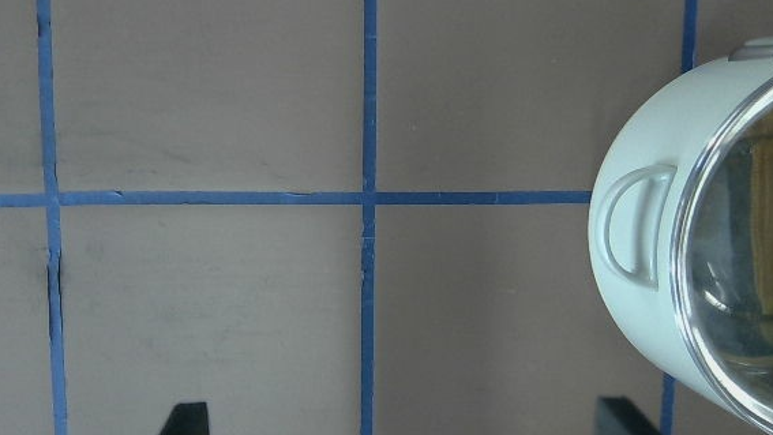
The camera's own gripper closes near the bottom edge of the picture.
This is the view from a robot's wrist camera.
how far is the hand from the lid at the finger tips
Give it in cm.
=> 39.5
